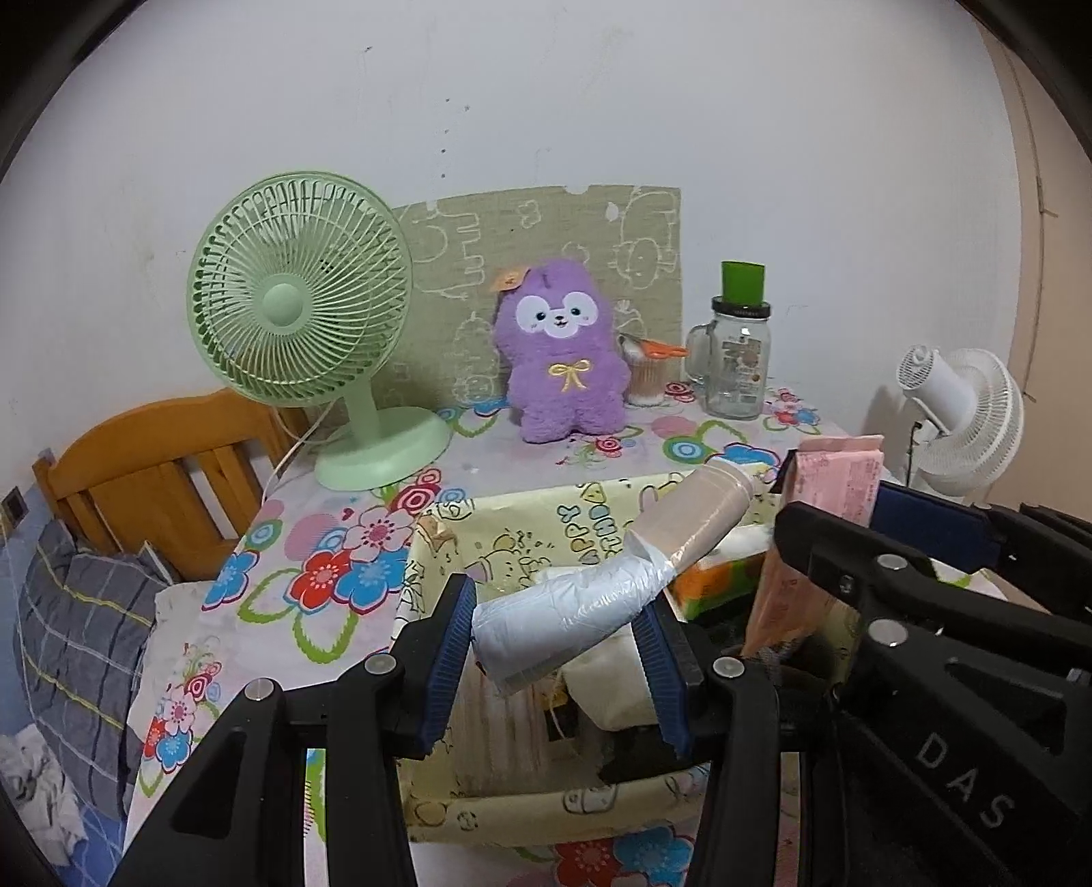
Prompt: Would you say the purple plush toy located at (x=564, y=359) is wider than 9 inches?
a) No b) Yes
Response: a

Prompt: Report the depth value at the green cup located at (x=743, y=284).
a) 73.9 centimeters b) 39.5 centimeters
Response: b

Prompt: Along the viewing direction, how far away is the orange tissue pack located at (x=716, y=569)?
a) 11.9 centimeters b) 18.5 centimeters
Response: b

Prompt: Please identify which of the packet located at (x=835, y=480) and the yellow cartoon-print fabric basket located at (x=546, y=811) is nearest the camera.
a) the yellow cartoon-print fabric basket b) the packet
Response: a

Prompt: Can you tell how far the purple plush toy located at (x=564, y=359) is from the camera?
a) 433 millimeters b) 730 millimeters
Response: a

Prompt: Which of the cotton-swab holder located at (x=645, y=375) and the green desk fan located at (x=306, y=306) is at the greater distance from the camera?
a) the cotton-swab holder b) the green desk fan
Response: a

